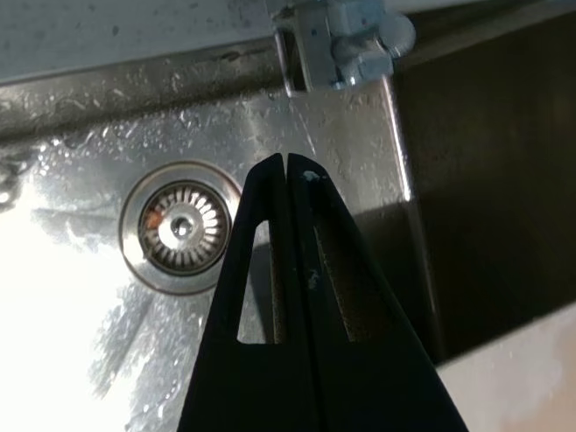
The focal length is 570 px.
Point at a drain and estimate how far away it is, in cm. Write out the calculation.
Pixel: (183, 199)
Edge pixels: (158, 289), (192, 162)
Apparent span = sqrt((192 - 158)**2 + (289 - 162)**2) = 131 px
True span ~ 10.8 cm
Distance = focal length * true span / apparent span = 570 * 10.8 / 131 = 47.0 cm
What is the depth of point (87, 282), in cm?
44.5
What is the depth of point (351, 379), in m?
0.078
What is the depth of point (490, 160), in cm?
45.9
